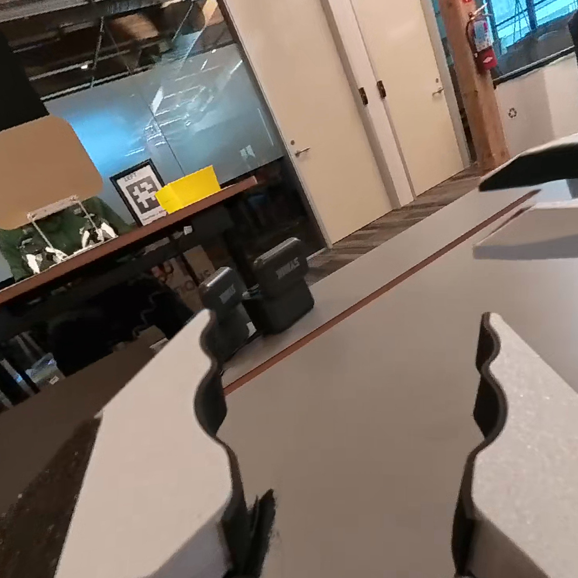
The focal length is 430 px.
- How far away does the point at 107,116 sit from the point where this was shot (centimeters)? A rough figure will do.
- 371 centimeters
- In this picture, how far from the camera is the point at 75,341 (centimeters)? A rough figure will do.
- 179 centimeters
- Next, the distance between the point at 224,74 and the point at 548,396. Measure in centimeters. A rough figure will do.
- 438 centimeters
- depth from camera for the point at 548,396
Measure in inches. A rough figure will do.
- 3 inches
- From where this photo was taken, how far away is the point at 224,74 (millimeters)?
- 4067 millimeters
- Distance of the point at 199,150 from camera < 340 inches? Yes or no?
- yes
